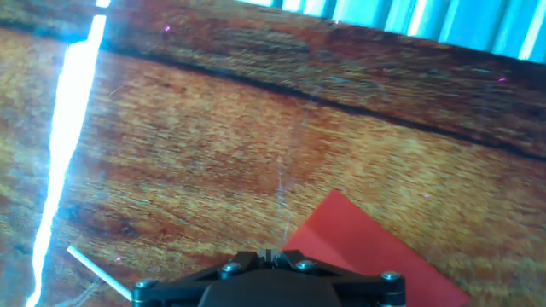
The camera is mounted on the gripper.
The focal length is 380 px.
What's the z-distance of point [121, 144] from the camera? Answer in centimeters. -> Approx. 34.1 centimeters
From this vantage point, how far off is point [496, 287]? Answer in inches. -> Approx. 12.2 inches
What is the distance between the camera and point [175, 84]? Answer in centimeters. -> Approx. 32.2 centimeters
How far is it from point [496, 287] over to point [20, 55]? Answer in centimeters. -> Approx. 44.7 centimeters
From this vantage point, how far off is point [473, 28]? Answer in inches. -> Approx. 10.9 inches
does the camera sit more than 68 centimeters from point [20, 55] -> No
